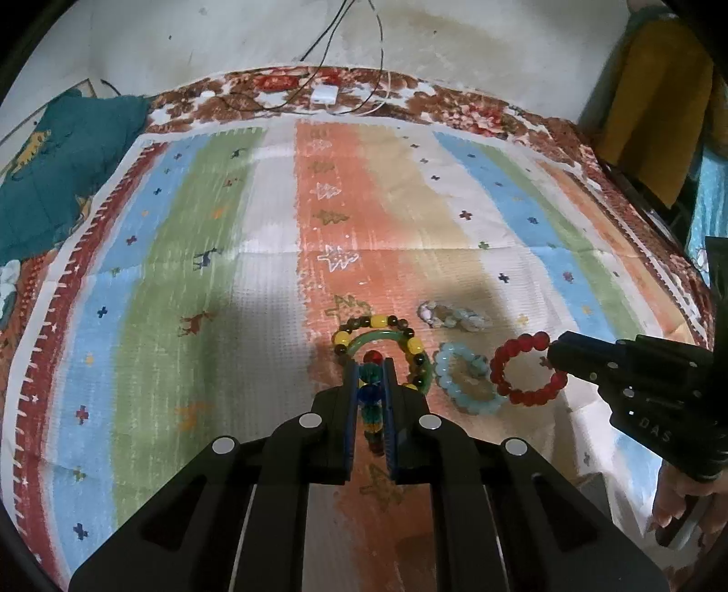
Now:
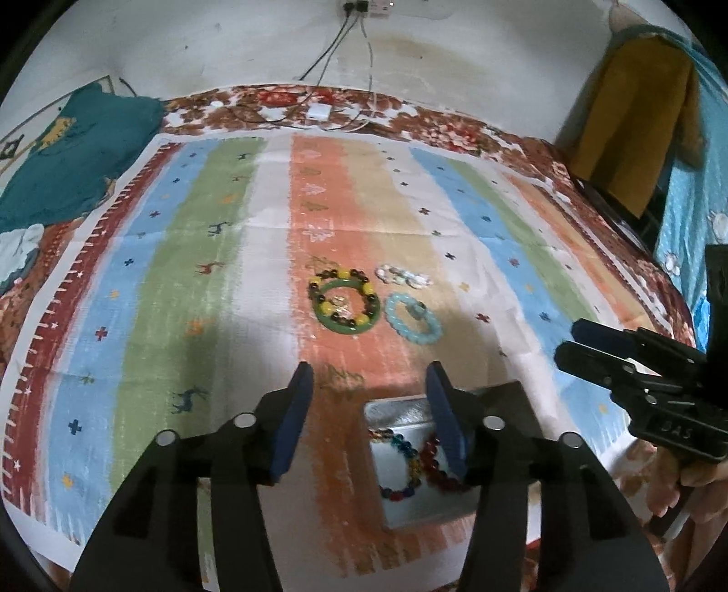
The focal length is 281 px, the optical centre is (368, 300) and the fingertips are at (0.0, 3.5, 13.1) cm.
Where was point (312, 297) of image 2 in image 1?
[339, 362]
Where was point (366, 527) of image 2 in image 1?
out of view
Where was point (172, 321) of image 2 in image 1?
[158, 406]
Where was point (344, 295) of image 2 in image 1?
[382, 354]
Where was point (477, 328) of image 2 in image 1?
[542, 379]
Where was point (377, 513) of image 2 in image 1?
out of view
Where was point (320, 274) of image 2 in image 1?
[347, 324]
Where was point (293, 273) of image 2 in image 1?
[310, 324]
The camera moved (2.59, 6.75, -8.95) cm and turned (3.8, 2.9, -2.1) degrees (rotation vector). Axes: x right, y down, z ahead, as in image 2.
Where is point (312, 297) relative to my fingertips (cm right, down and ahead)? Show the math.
In image 1: (339, 362)
Lens distortion: small
Corrected for the turn = (339, 362) rotated by (-3.8, -2.9, 2.1) degrees = (321, 381)
Disparity in y = 381 - 297 = 84 px
Pixels from centre = 381 - 300 = 81 px
Depth = (focal length * move down - pixels from centre * move ahead) / disparity = (281 * 6.75 - 81 * (-8.95)) / 84 = (1896.75 - (-724.95)) / 84 = 2621.7 / 84 = 31.2 cm
Right of the camera ~ -6.4 cm
Down from the camera ~ -0.3 cm
From the fingertips = (right, down, depth) - fingertips = (-6.4, -0.3, 31.2) - (0.0, 3.5, 13.1) = (-6.4, -3.8, 18.1) cm
Is that point where the fingertips would close? no
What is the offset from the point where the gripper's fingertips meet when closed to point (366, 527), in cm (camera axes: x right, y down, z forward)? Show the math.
In image 1: out of view, so can't triangulate
Estimated depth ~ 16.6 cm
Right of the camera ~ -0.2 cm
Down from the camera ~ 17.7 cm
From the fingertips = (right, down, depth) - fingertips = (-0.2, 17.7, 16.6) - (0.0, 3.5, 13.1) = (-0.2, 14.2, 3.5) cm
Is that point where the fingertips would close? no
